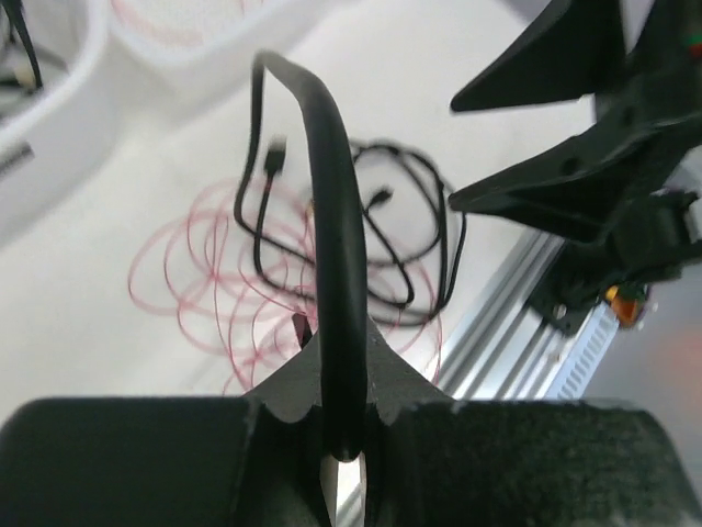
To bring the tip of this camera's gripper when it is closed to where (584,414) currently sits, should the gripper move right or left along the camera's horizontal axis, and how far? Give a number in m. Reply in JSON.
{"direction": "right", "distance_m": 0.020}

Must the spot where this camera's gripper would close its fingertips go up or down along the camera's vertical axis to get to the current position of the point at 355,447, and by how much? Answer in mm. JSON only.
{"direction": "down", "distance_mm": 17}

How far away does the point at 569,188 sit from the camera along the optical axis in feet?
0.682

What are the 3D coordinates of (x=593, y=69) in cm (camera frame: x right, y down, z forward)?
(13.2, -11.0, 23.4)

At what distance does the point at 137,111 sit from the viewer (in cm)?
44.1

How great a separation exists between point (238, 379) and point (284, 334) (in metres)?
0.061

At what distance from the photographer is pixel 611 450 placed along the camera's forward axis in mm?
31

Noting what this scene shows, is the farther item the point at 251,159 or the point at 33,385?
the point at 251,159

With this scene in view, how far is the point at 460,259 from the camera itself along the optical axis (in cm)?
50.1

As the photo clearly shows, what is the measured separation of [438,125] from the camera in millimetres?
535

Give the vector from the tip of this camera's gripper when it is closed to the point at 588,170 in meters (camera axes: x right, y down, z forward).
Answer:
(0.098, -0.058, 0.026)

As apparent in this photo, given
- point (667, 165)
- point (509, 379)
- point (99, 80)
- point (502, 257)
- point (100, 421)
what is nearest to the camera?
point (100, 421)

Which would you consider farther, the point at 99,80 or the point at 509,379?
the point at 509,379

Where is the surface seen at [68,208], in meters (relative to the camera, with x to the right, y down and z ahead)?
(-0.271, -0.059, 0.404)

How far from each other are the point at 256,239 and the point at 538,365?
345 millimetres

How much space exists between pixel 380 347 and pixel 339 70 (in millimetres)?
484

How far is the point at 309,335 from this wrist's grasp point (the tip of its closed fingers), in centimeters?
29.0

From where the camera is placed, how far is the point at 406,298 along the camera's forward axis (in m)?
0.472

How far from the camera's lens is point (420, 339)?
46.6 centimetres

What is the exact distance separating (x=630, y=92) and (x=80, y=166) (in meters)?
0.424

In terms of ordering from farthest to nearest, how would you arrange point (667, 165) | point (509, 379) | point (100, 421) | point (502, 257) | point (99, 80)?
point (502, 257) → point (509, 379) → point (99, 80) → point (667, 165) → point (100, 421)

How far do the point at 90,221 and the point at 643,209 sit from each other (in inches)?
21.10

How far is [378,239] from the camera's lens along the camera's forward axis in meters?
0.479

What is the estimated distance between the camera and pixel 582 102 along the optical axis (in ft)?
2.003

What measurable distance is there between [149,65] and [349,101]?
0.745 ft

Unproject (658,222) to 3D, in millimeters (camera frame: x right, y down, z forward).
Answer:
(294, -46, 410)

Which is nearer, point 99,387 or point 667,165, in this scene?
point 667,165
